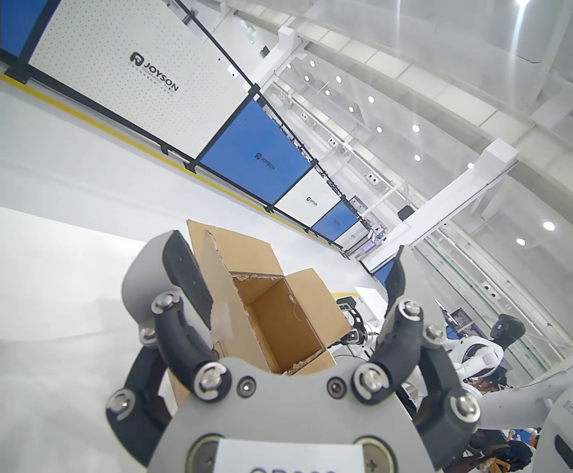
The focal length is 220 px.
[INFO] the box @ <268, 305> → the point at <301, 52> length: 7.71 meters.
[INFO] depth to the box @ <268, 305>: 0.65 meters.
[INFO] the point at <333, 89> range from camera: 6.70 meters.
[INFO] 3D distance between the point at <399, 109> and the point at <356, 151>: 1.65 meters.
